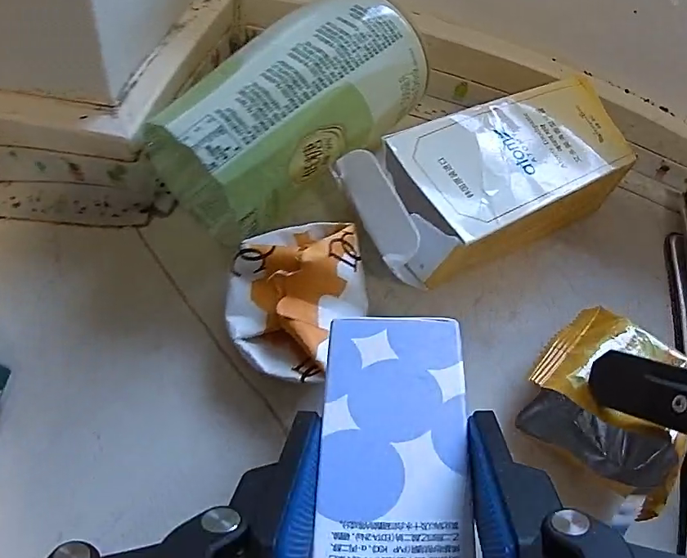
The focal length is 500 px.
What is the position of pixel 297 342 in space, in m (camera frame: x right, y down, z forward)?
(-0.015, 0.020, 0.158)

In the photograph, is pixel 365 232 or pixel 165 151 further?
pixel 365 232

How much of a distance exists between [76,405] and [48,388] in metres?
0.013

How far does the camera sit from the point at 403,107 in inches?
7.41

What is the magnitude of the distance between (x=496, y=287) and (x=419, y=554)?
5.23 inches

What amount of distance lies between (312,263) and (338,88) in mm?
61

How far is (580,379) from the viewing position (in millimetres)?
152

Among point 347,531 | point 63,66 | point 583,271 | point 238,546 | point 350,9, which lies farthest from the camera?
point 583,271

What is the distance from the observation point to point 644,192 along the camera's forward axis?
0.808 ft

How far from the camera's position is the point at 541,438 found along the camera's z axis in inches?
6.46

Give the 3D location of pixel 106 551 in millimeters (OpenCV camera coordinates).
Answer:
(-81, 88, 137)

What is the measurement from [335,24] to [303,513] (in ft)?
0.526

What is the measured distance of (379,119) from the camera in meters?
0.181

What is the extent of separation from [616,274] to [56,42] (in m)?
0.256

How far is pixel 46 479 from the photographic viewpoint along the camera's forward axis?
0.144 meters

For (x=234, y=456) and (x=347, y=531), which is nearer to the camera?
(x=347, y=531)

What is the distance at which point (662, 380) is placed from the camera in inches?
5.10

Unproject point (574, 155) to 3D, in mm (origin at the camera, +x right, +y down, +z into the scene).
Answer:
(95, -52, 190)

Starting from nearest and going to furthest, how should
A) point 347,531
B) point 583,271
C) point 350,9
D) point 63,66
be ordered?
point 347,531 → point 63,66 → point 350,9 → point 583,271

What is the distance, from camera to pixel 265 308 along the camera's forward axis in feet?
0.545

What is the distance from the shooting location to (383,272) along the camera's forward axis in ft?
0.641

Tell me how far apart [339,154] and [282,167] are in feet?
0.081

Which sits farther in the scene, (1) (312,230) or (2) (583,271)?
(2) (583,271)
